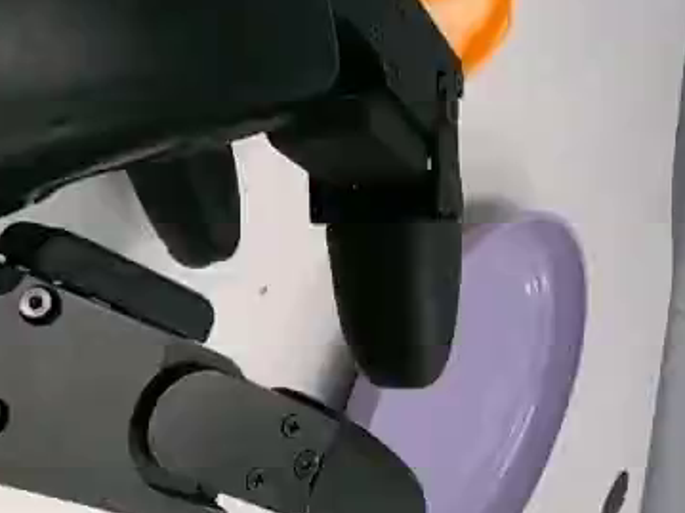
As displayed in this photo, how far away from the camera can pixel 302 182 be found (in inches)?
9.60

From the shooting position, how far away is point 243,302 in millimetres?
238

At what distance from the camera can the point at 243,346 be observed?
24.3 cm

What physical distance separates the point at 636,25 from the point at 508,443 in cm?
23.6

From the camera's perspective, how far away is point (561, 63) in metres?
0.35

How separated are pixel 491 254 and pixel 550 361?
0.10 metres

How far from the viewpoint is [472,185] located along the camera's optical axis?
12.68 inches

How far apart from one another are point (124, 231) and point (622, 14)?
301 mm

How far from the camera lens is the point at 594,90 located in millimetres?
388

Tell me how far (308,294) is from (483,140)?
11.1 centimetres

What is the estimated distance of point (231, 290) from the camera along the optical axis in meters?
0.23

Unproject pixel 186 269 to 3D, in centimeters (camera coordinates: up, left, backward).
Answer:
(-0.4, 4.5, -21.7)

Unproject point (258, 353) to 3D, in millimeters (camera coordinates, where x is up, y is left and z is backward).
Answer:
(-33, 28, -249)

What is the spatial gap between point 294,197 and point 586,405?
1.140ft

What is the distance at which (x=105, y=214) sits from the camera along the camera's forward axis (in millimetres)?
193

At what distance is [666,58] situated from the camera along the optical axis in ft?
1.48

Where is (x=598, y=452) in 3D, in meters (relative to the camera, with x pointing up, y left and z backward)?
(-0.150, -0.194, -0.561)

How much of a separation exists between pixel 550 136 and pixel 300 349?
17.7 centimetres
